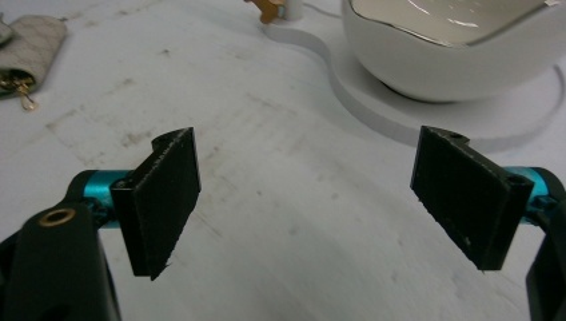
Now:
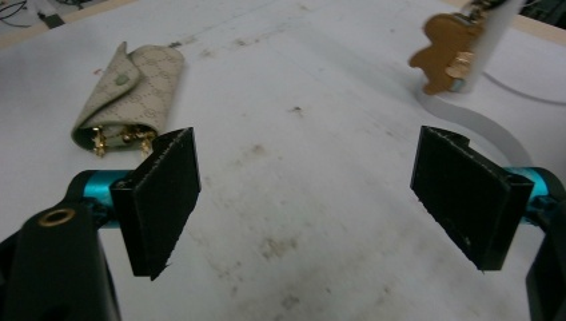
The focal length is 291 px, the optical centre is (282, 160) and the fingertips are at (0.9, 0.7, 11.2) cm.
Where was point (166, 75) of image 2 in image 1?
[44, 36]
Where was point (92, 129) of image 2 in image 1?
out of view
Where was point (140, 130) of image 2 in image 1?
[18, 78]
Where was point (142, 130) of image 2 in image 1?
[20, 78]
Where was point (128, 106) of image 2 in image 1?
[2, 56]
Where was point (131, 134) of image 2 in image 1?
[10, 81]
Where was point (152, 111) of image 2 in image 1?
[27, 60]
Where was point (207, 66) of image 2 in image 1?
[89, 32]
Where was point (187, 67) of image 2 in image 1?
[70, 34]
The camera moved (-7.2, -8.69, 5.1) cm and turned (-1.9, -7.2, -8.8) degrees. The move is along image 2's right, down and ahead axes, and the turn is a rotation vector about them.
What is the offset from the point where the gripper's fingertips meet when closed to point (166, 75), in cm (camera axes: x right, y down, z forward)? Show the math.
Same point in image 1: (44, 36)
Lens distortion: small
Without the rotation = (44, 36) rotated by (1.9, 7.2, 8.8) degrees = (117, 5)
Shift in y = 5 - 75 = -70 px
Pixels from centre = 5 - 160 = -155 px
Depth = (focal length * move down - pixels from centre * move ahead) / shift = (291 * (-8.69) - (-155) * 5.1) / (-70) = (-2528.79 - (-790.5)) / (-70) = -1738.29 / (-70) = 24.8 cm
Right of the camera = (x - centre x) * depth / focal length = (166 - 282) * 24.8 / 291 = -9.9 cm
Down from the camera = (y - centre y) * depth / focal length = (75 - 160) * 24.8 / 291 = -7.2 cm
From the fingertips = (right, down, depth) - fingertips = (-9.9, -7.2, 24.8) - (0.9, 0.7, 11.2) = (-10.8, -7.9, 13.6) cm
Would the fingertips close on that exact spot? no
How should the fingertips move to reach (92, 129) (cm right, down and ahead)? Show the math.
Same point in image 1: out of view, so can't triangulate
Estimated depth ≈ 21.4 cm
Right of the camera = (x - centre x) * depth / focal length = (92 - 282) * 21.4 / 291 = -14.0 cm
Down from the camera = (y - centre y) * depth / focal length = (129 - 160) * 21.4 / 291 = -2.3 cm
From the fingertips = (right, down, depth) - fingertips = (-14.0, -2.3, 21.4) - (0.9, 0.7, 11.2) = (-14.9, -3.0, 10.2) cm
Would the fingertips close on that exact spot? no
